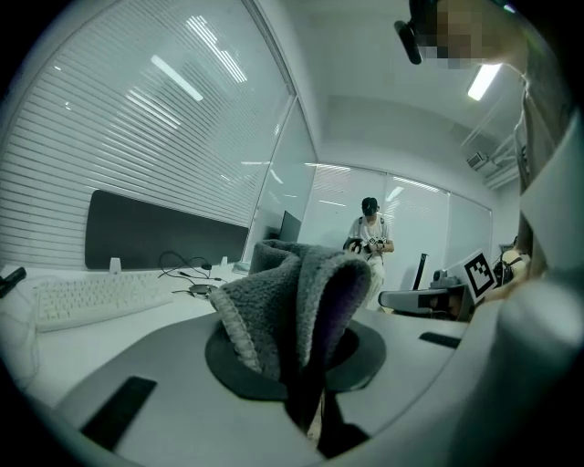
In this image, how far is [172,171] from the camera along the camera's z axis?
0.427 m

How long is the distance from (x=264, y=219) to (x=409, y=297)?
109.4 centimetres

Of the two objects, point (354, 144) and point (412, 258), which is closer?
point (412, 258)

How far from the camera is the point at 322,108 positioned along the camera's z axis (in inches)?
70.73

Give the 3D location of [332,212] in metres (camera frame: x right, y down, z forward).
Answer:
(0.646, -0.300, 2.077)

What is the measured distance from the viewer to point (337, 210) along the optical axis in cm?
206.0

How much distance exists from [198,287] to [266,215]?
0.851 meters

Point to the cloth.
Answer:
[293, 296]

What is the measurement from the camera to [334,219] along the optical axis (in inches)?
81.00

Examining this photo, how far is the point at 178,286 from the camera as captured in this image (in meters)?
0.388

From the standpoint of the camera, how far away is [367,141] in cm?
193.1

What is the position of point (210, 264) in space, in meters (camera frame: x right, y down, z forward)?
(-0.433, 0.176, 0.670)

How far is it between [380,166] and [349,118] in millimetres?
1155

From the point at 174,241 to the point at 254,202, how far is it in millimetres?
619

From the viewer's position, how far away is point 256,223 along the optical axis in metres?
1.051

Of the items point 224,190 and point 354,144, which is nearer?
point 224,190

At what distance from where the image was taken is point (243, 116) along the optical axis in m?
0.650
